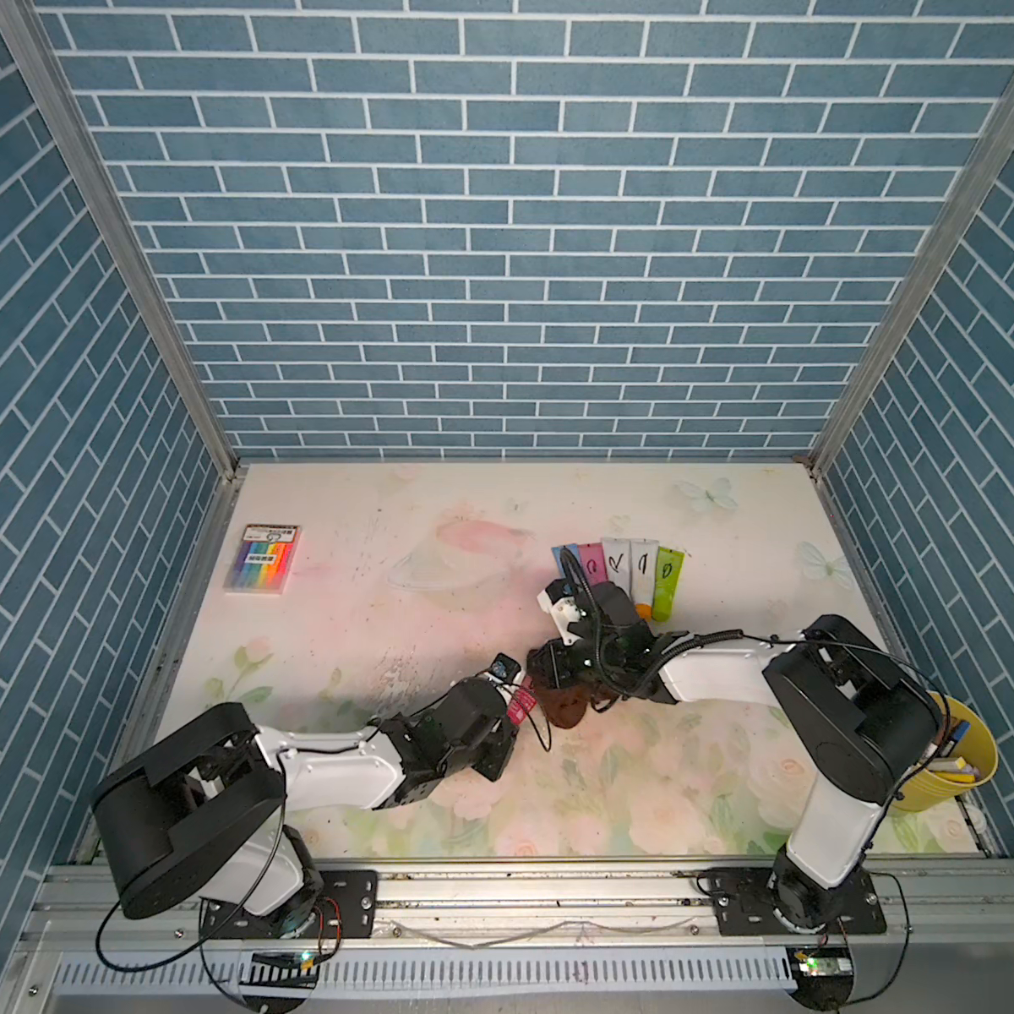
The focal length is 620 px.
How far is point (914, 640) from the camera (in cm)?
99.9
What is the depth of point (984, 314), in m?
0.856
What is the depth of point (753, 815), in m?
0.826
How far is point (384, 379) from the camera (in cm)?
111.9
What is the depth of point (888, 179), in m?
0.869
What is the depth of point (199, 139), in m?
0.820
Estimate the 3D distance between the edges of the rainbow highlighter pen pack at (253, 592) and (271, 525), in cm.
12.7
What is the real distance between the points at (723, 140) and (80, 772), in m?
1.208
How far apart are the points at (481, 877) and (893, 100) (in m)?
1.118
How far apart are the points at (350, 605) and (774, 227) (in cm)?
87.9
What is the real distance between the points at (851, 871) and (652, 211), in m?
0.860
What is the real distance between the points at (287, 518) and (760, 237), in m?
0.905
